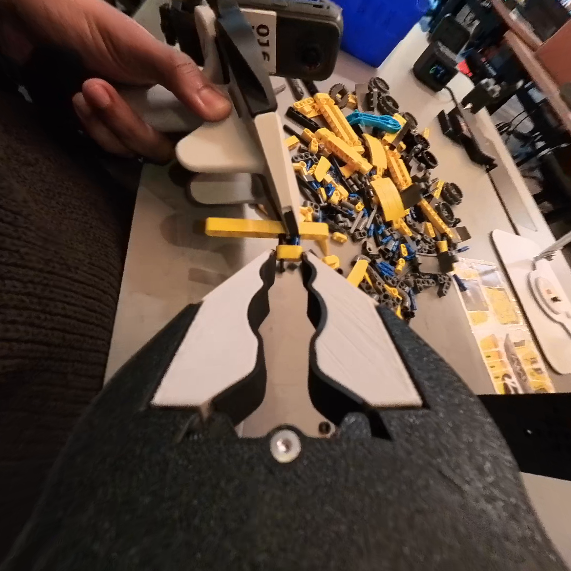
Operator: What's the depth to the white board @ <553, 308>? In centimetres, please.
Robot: 38.9 centimetres
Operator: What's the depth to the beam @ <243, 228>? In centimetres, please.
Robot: 15.0 centimetres
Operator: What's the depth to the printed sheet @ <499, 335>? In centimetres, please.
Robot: 31.9 centimetres
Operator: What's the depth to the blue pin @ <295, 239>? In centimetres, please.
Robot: 15.3 centimetres
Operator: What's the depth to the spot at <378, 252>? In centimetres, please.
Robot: 27.8 centimetres
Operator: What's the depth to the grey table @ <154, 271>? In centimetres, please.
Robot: 17.4 centimetres
